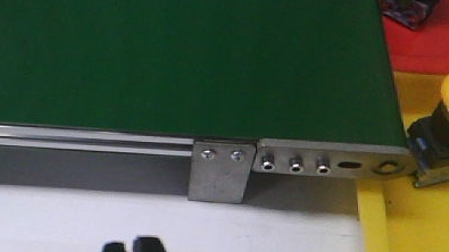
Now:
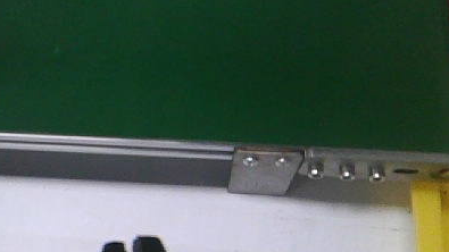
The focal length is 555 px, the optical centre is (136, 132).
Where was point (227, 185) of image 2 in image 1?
[188, 192]
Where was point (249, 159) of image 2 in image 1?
[207, 152]
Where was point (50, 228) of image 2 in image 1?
[13, 232]
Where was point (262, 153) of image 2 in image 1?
[218, 144]
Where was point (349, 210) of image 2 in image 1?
[302, 218]
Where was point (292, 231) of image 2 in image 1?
[249, 236]
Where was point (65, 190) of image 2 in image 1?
[30, 196]
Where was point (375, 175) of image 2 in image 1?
[322, 167]
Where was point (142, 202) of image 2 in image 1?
[106, 209]
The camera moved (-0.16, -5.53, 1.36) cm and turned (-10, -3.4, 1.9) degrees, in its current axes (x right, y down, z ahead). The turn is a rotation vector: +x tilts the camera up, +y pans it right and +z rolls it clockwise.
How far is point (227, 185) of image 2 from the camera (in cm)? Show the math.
Same point in image 1: (188, 192)
Lens distortion: small
Corrected for the turn = (188, 192) rotated by (10, 3.4, -1.9) degrees = (222, 93)
Parallax in y = 93 − 185 = -92 px
Pixels from centre = 93 − 132 = -39 px
Depth = (focal length × move down − pixels from centre × move ahead) / parallax = (555 × (-5.53) − (-39) × 1.36) / (-92) = (-3069.15 − (-53.04)) / (-92) = -3016.11 / (-92) = 32.8 cm
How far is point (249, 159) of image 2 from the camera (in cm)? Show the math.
Same point in image 1: (207, 152)
Lens distortion: small
Corrected for the turn = (207, 152) rotated by (10, 3.4, -1.9) degrees = (241, 51)
Parallax in y = 51 − 159 = -108 px
Pixels from centre = 51 − 132 = -81 px
Depth = (focal length × move down − pixels from centre × move ahead) / parallax = (555 × (-5.53) − (-81) × 1.36) / (-108) = (-3069.15 − (-110.16)) / (-108) = -2958.99 / (-108) = 27.4 cm
